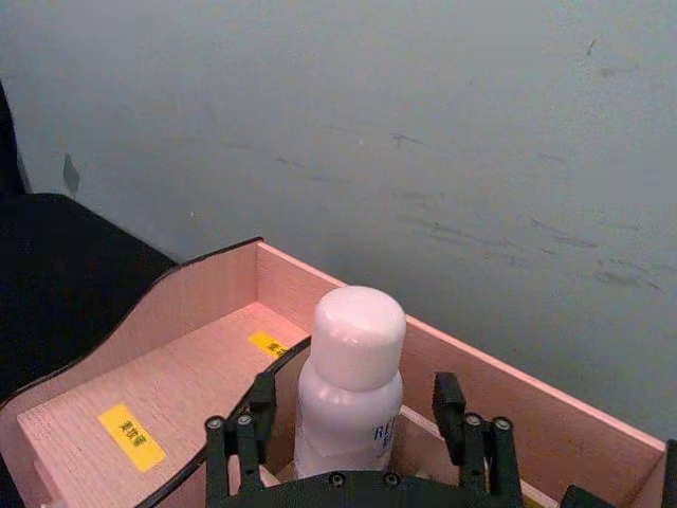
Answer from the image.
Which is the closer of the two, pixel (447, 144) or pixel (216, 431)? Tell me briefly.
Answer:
That would be pixel (216, 431).
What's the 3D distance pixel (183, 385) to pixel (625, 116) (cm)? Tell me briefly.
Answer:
The distance is about 30cm.
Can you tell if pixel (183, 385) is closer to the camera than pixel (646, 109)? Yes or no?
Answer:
No
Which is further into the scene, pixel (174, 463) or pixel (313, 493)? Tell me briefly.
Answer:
Pixel (174, 463) is deeper.
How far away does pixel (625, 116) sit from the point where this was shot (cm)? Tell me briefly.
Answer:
22cm, roughly.
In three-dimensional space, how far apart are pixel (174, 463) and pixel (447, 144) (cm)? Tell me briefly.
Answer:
They're about 25cm apart.
